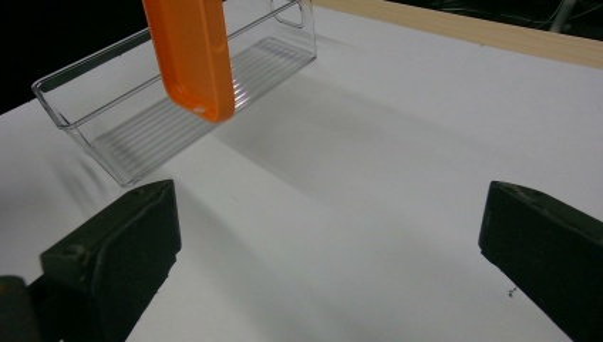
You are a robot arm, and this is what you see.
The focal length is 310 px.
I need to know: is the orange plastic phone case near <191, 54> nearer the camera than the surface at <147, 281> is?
No
